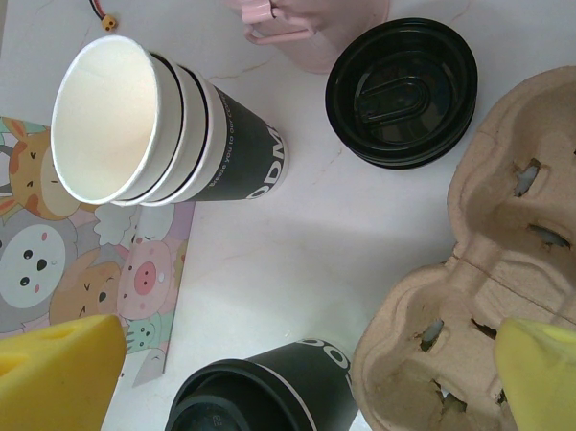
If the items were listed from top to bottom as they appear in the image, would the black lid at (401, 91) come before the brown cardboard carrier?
yes
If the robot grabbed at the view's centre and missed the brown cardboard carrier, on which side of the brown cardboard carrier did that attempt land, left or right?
left
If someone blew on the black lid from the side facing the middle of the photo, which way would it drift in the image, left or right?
right
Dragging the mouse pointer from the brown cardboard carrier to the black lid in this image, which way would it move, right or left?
left
